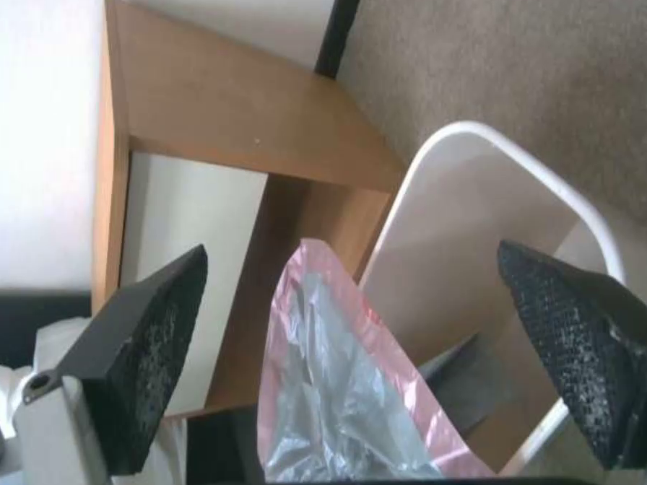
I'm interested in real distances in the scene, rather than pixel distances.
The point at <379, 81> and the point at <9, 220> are 71.4 cm apart.
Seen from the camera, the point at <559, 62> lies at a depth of 43.9 cm.
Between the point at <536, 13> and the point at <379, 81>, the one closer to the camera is the point at <536, 13>.
